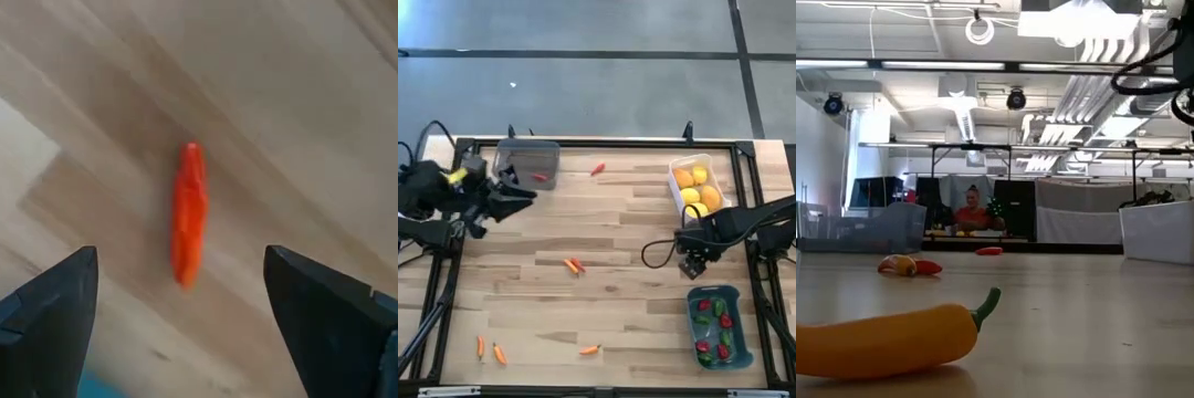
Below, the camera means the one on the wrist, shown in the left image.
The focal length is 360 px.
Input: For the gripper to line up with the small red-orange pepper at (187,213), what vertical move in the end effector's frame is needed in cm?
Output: up by 0.3 centimetres
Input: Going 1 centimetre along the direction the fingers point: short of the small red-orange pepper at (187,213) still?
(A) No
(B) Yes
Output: B
